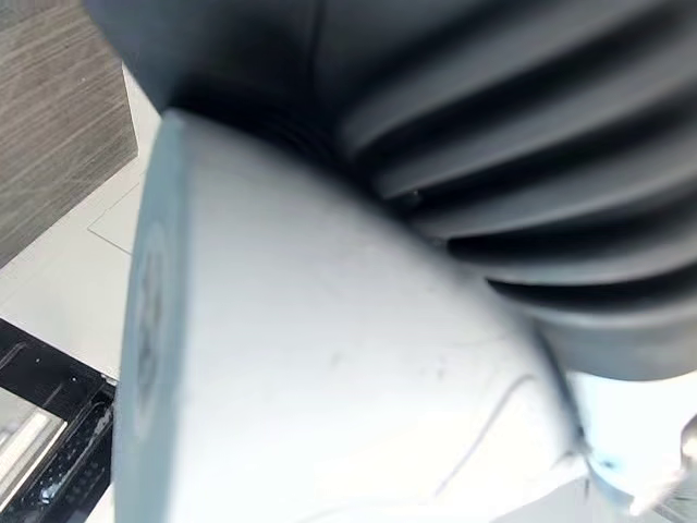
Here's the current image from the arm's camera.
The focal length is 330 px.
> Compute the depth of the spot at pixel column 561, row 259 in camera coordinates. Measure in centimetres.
Approx. 6.1 centimetres
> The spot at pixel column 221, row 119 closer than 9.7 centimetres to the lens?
Yes
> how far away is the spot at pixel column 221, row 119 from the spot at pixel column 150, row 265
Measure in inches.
Approx. 1.3 inches
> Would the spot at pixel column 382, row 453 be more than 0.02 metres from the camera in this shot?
Yes
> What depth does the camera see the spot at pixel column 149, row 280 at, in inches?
Approx. 2.7 inches
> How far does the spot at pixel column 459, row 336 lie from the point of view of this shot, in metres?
Approx. 0.068 metres
